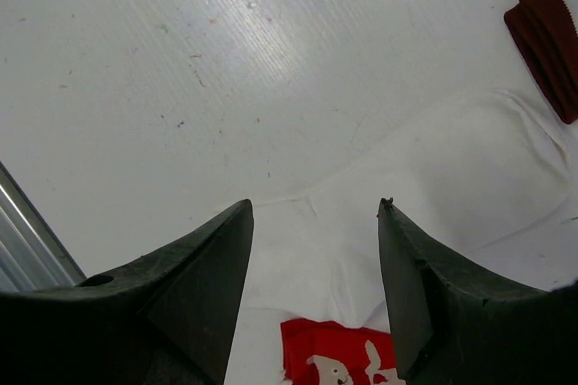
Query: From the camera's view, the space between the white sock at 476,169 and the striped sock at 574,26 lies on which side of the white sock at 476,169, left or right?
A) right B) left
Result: A) right
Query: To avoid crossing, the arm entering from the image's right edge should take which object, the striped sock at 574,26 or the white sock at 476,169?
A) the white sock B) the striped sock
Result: B) the striped sock
